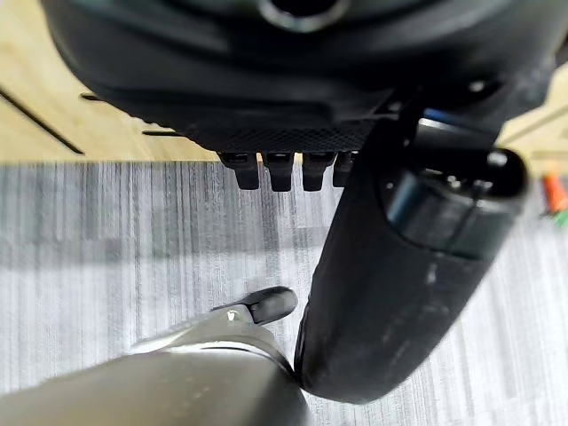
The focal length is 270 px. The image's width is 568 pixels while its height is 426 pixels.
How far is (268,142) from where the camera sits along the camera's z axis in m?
0.08

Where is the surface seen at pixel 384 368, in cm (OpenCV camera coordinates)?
(2.3, 3.8, 7.2)

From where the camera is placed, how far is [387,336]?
6.5 centimetres

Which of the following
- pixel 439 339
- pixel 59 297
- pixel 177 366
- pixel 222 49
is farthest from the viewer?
pixel 59 297

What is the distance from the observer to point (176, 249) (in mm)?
594

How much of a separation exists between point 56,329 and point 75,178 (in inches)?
12.37

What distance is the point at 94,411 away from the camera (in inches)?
2.54

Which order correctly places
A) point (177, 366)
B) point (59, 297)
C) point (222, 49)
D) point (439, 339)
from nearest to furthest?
point (222, 49), point (439, 339), point (177, 366), point (59, 297)

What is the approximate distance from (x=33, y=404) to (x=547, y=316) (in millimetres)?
1056

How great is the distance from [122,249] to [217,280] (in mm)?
212

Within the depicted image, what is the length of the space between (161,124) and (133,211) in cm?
61.7

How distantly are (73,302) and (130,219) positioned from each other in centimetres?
19.8

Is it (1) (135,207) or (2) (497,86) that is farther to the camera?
(1) (135,207)

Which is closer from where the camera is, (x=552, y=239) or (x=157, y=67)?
(x=157, y=67)

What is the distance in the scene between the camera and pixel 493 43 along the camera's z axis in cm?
4.2

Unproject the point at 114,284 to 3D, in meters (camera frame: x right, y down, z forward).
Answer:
(-0.387, 0.126, 0.567)

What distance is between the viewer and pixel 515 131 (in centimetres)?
43.5

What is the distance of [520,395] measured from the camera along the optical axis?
0.70 meters

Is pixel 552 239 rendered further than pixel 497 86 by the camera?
Yes

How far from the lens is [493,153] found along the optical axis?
0.173ft

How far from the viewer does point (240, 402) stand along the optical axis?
3.41 inches

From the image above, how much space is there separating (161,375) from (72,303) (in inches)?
25.04

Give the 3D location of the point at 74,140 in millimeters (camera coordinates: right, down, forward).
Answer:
(-342, -128, 410)
